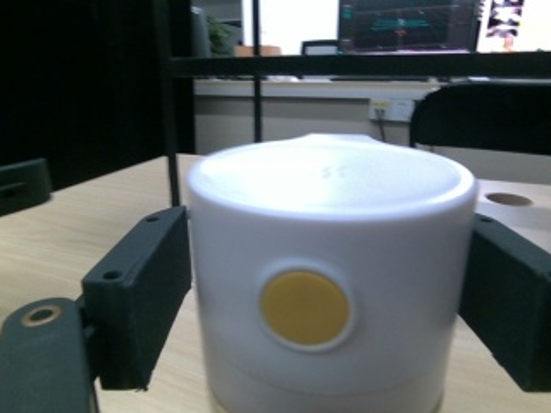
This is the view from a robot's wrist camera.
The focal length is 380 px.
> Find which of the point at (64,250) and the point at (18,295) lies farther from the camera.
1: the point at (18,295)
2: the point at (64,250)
2
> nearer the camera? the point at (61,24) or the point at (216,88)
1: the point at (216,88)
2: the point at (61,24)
2
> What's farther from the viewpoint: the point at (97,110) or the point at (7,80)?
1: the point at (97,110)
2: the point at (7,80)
1
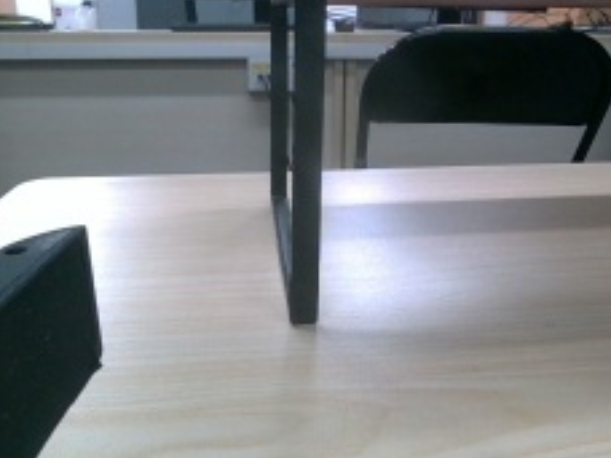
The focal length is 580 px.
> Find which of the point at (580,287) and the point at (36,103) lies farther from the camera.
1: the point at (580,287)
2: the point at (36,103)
2
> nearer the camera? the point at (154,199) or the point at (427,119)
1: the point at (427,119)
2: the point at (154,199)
2
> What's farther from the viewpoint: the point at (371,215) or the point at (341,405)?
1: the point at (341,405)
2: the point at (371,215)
2
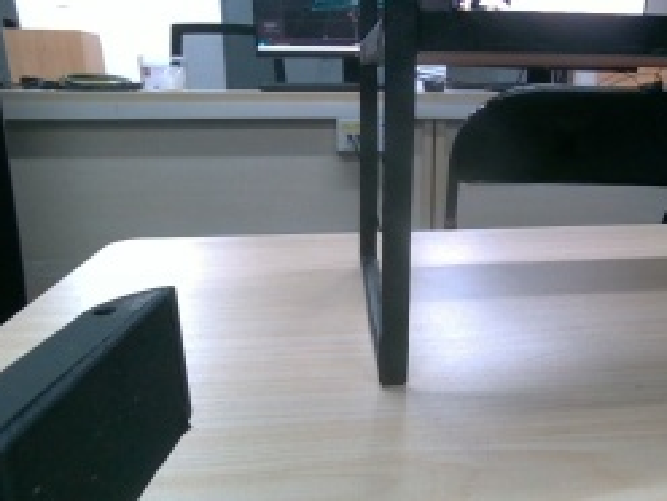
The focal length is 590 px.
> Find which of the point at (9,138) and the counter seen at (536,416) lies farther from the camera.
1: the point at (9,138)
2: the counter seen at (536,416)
1
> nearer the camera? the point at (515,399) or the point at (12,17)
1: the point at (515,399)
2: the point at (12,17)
1
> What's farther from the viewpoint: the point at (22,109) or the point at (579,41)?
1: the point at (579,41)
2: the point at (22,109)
2
